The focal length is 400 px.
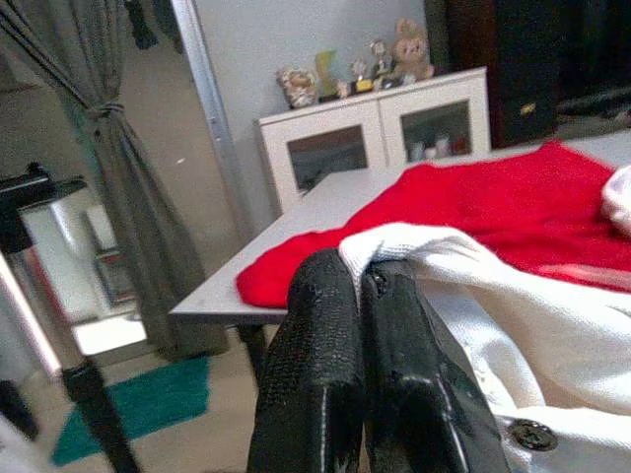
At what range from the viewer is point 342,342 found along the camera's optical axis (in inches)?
2.41

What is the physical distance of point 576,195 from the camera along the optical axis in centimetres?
55.3

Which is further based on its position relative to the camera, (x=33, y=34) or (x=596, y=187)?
(x=33, y=34)

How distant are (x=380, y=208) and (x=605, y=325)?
60.3 cm

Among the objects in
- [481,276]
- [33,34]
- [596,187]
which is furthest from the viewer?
[33,34]

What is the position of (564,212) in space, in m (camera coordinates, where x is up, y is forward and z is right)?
(0.032, 0.514, 0.318)

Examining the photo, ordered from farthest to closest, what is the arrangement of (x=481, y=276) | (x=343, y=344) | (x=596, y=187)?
(x=596, y=187) > (x=481, y=276) > (x=343, y=344)

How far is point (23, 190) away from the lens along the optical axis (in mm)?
335

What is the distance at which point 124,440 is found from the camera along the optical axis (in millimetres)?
416

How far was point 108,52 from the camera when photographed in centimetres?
121.3

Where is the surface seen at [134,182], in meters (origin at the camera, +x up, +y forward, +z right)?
(0.179, 1.302, -0.613)

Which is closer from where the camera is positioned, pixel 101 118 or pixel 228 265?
pixel 228 265

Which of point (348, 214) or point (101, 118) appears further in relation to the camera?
point (101, 118)

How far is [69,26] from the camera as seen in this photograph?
116.1 cm

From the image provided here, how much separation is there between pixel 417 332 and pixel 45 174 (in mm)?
393

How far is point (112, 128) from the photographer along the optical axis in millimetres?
1257

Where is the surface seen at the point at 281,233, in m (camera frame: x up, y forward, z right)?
(0.007, 0.713, -0.069)

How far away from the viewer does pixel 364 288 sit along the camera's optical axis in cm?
7.9

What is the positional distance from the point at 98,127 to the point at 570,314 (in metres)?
1.433

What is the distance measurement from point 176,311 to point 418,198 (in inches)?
17.20

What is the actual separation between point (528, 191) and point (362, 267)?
24.39 inches

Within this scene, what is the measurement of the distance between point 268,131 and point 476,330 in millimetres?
1134

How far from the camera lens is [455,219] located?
0.561 m
